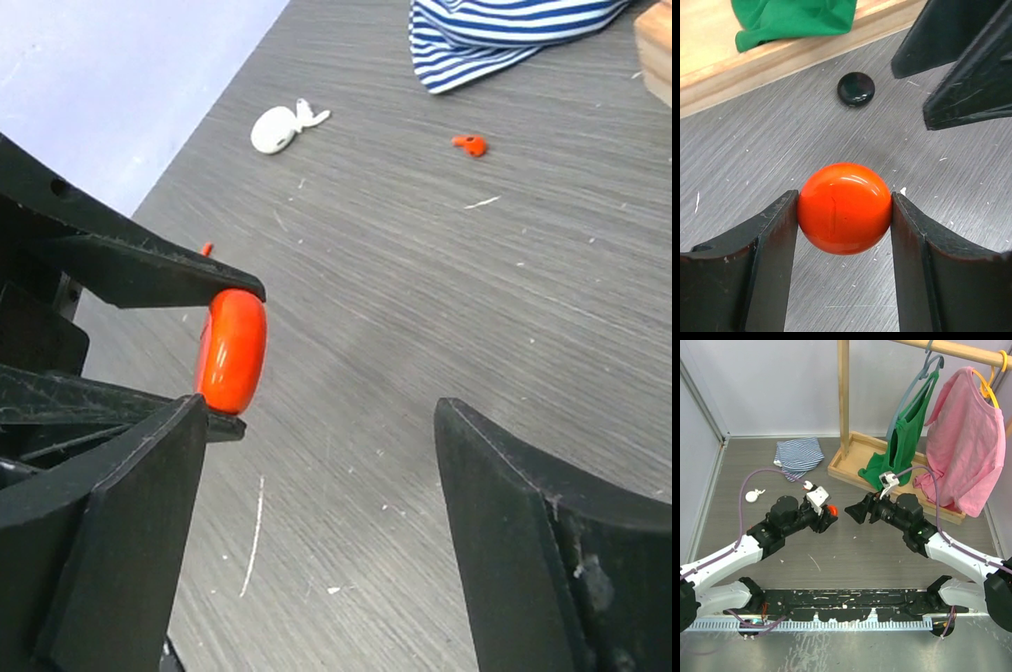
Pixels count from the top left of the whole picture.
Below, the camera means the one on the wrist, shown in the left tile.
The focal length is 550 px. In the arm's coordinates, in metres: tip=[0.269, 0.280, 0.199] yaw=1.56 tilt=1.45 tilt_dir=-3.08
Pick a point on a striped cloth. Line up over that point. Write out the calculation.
Striped cloth: pixel (491, 31)
Going straight down, the gripper lands at: (514, 537)
Gap right in the image ≈ 0.061 m, after correcting for the viewing angle (in raw pixels, the point is left of the landing spot)
Gap up in the image ≈ 0.343 m
Image right, in the arm's axes = (cos(yaw), sin(yaw)) = (cos(1.56), sin(1.56)) = (0.011, 1.000)
Image up, in the arm's axes = (-sin(yaw), cos(yaw)) = (-1.000, 0.011)
Move = gap right × image right + gap up × image up = 0.061 × (0.011, 1.000) + 0.343 × (-1.000, 0.011) = (-0.342, 0.065) m
Goal = tip + move = (0.269, 0.280) + (-0.342, 0.065) = (-0.073, 0.345) m
Distance to move = √((-0.342)² + 0.065²) = 0.348 m
Lined up already (within 0.02 m)? 0.348 ≥ 0.02, so no
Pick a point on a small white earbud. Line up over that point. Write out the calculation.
Small white earbud: pixel (276, 131)
Going straight down, the gripper lands at: (514, 537)
Gap right in the image ≈ -0.149 m
Gap up in the image ≈ 0.393 m
Image right, in the arm's axes = (cos(yaw), sin(yaw)) = (cos(1.56), sin(1.56)) = (0.011, 1.000)
Image up, in the arm's axes = (-sin(yaw), cos(yaw)) = (-1.000, 0.011)
Move = gap right × image right + gap up × image up = -0.149 × (0.011, 1.000) + 0.393 × (-1.000, 0.011) = (-0.395, -0.145) m
Goal = tip + move = (0.269, 0.280) + (-0.395, -0.145) = (-0.126, 0.135) m
Distance to move = √((-0.395)² + (-0.145)²) = 0.421 m
Lined up already (within 0.02 m)? 0.421 ≥ 0.02, so no
